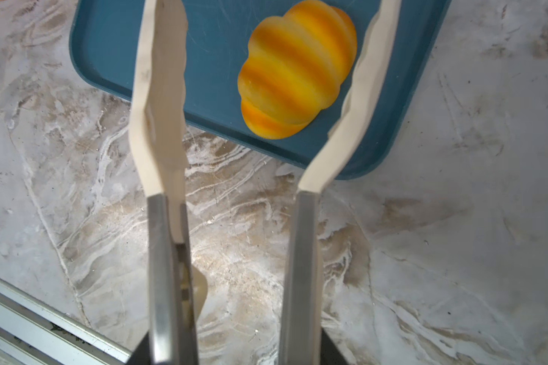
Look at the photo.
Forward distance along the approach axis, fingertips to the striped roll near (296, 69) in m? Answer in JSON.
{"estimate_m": 0.097}
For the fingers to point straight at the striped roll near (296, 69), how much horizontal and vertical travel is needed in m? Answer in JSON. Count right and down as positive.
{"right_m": 0.034, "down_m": -0.074}
